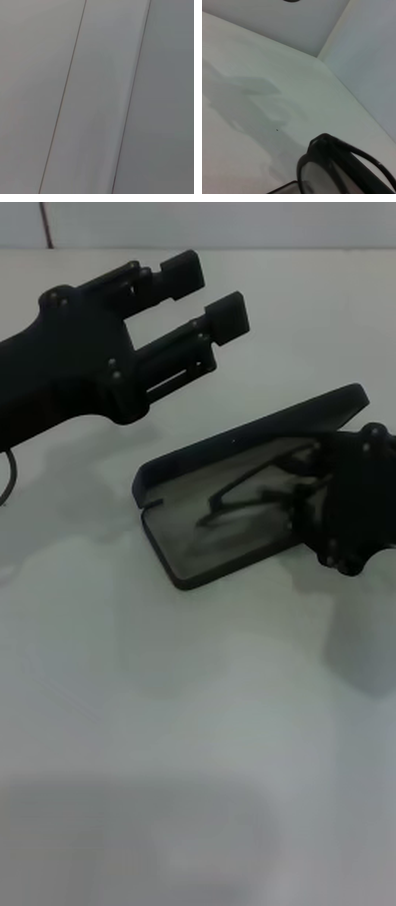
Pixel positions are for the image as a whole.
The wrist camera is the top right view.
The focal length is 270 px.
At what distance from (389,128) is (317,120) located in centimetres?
17.9

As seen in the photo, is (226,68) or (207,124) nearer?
(207,124)

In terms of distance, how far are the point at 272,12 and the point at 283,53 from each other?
10.3cm

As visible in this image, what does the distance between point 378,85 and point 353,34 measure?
0.539ft

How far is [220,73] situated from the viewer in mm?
397

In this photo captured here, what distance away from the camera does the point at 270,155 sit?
0.976ft

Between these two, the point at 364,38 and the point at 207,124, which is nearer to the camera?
the point at 207,124

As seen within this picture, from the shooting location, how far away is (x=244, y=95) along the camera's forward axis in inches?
14.78

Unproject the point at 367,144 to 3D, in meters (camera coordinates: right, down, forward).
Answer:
(0.112, 0.078, 0.444)

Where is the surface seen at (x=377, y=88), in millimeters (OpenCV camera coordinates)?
(164, -18, 571)

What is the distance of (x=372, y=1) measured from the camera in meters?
0.636

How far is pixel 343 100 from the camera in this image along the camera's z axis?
0.566 meters

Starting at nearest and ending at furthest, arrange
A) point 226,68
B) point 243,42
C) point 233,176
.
point 233,176 < point 226,68 < point 243,42

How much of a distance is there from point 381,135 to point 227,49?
1.051ft

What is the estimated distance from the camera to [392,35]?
1.860 ft

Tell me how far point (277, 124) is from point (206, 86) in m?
0.103

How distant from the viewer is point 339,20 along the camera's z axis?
0.718 m

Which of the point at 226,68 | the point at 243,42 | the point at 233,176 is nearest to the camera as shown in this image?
the point at 233,176

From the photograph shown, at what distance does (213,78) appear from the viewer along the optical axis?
14.65 inches

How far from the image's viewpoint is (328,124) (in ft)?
1.420

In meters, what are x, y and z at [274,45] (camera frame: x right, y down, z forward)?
(-0.060, -0.125, 0.657)

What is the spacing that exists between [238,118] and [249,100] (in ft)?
0.165

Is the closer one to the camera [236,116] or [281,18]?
[236,116]
